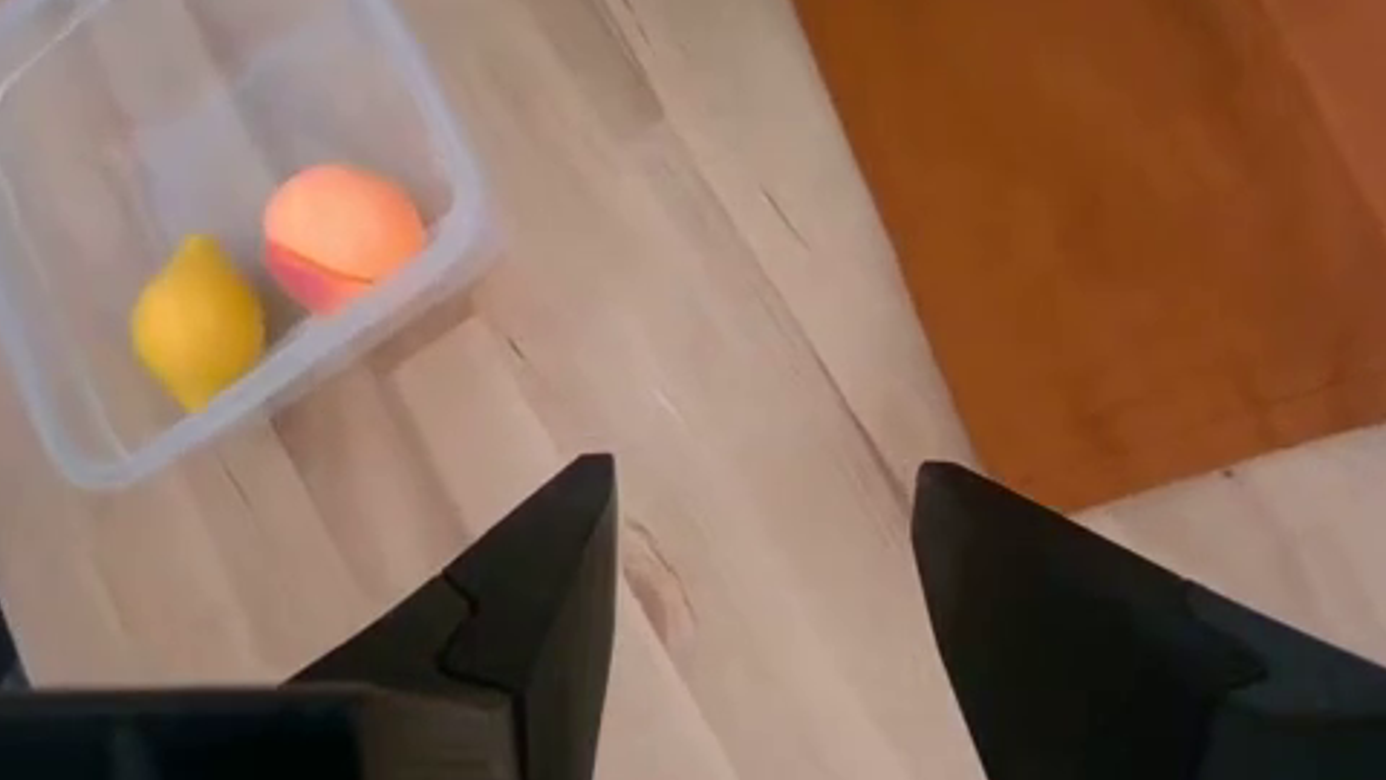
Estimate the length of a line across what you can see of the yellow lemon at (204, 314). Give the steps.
True size: about 4.2 cm
Opposite edges: (149, 365), (243, 280)
Size in the image = sqrt((243 - 149)^2 + (365 - 280)^2) = 127 px
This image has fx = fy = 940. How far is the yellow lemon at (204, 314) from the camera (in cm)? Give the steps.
Distance from the camera = focal length * true size / size in the image = 940 * 4.2 / 127 = 31.1 cm
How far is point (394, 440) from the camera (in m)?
0.34
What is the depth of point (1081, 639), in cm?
7.3
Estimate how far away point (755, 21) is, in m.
0.31
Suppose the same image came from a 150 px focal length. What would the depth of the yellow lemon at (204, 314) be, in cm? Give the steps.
Distance from the camera = focal length * true size / size in the image = 150 * 4.2 / 127 = 5.0 cm
